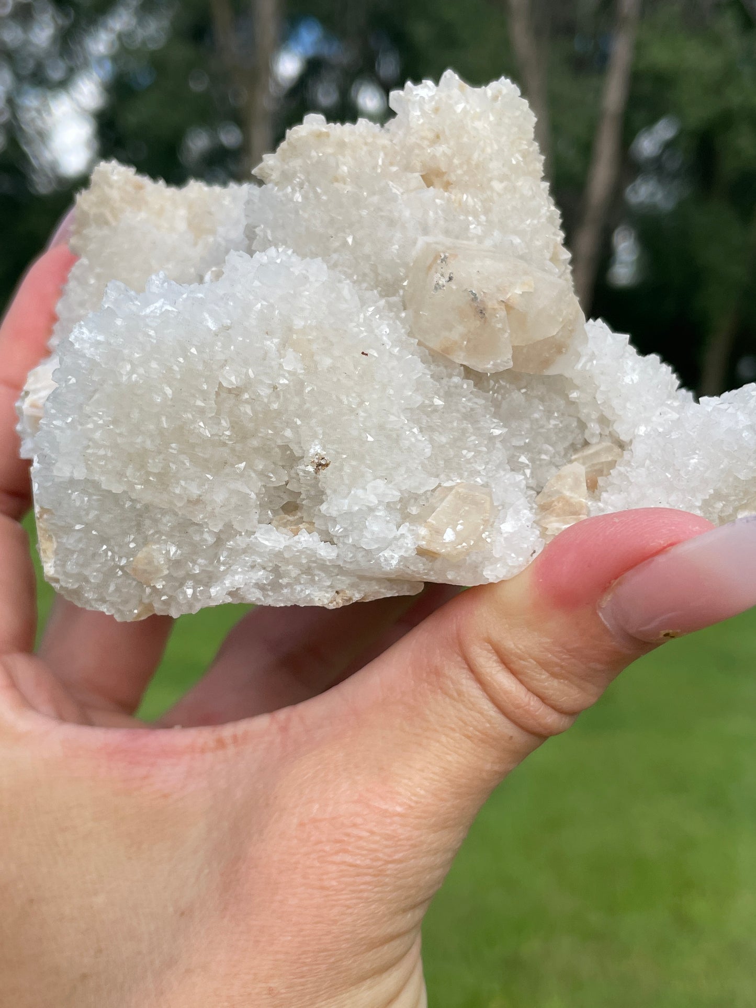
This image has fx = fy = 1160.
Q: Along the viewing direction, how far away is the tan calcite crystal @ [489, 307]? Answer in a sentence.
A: The depth of the tan calcite crystal @ [489, 307] is 6.2 in.
